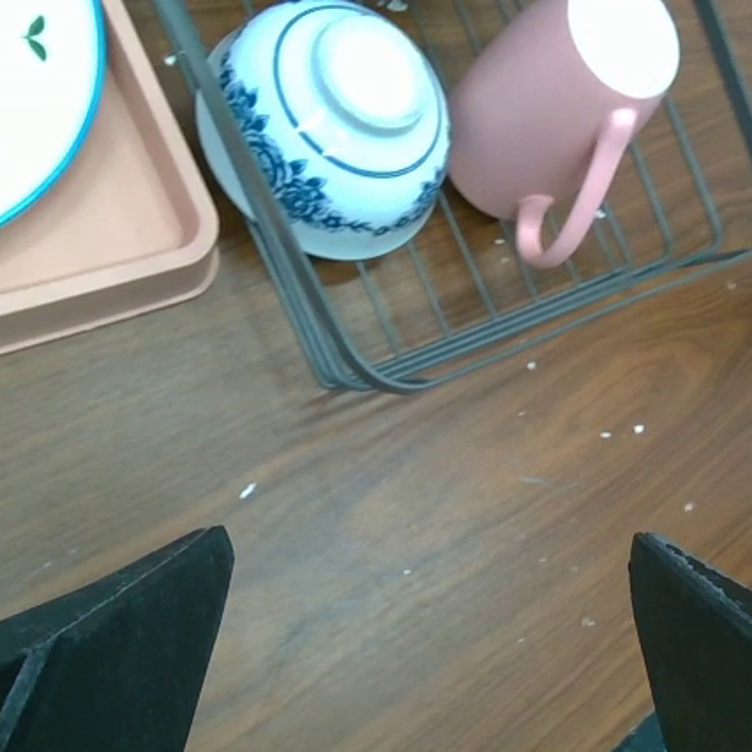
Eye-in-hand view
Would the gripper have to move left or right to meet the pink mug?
right
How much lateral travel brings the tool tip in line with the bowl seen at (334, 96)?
1.6 inches to the left
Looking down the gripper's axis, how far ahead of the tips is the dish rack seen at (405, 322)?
7.9 inches
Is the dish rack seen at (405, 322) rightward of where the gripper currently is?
no
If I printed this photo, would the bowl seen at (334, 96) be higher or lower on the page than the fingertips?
higher
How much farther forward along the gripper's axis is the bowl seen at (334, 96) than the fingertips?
7.6 inches
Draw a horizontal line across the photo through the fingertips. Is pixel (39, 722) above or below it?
below
